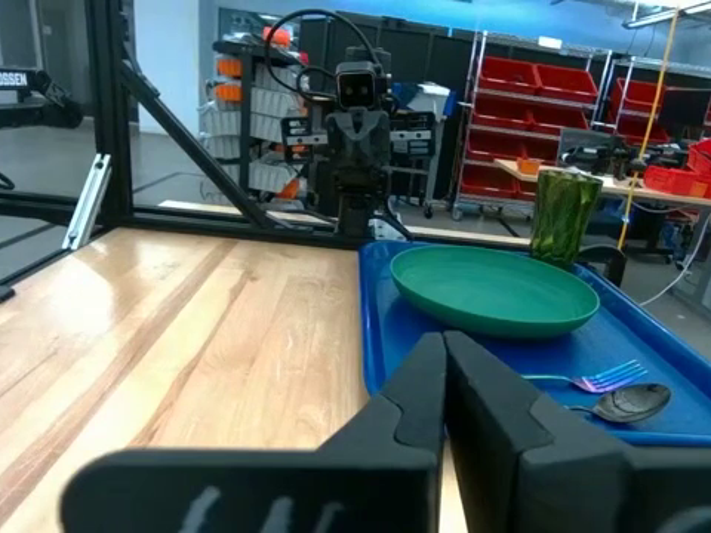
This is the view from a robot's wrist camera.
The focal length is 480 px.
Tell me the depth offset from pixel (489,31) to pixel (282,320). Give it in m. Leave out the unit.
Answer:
-3.42
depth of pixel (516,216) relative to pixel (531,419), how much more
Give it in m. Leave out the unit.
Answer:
3.75
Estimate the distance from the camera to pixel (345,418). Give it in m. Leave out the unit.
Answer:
0.37
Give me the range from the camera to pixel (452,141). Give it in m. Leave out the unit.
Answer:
3.82
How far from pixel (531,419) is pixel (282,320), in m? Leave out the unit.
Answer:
0.46
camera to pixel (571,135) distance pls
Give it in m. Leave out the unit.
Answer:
2.74
